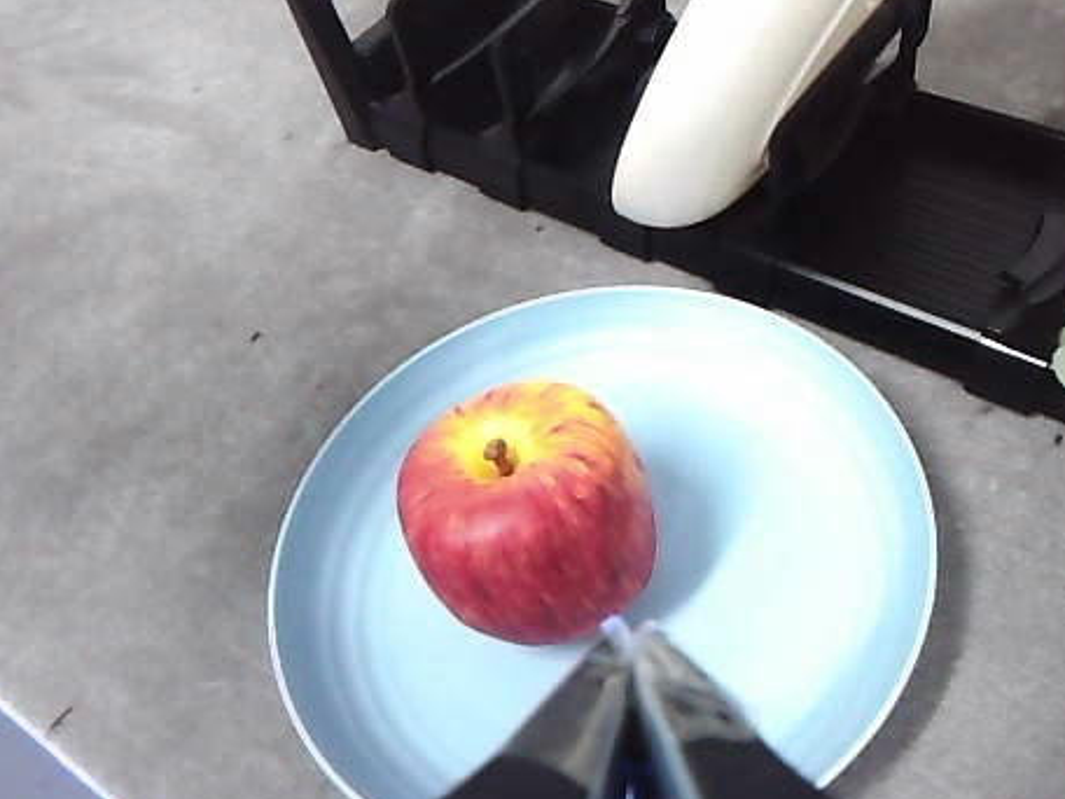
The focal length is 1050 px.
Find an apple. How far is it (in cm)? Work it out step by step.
Location: (524, 494)
Edge pixels: (421, 570), (638, 461)
Span in pixels = sqrt((638 - 421)**2 + (570 - 461)**2) = 243 px
Physical span ~ 6.5 cm
Distance = focal length * physical span / span in pixels = 1050 * 6.5 / 243 = 28.1 cm
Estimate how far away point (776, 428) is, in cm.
35.2
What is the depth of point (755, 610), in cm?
31.9
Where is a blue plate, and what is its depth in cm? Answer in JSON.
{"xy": [792, 585], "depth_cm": 32.2}
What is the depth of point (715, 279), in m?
0.40
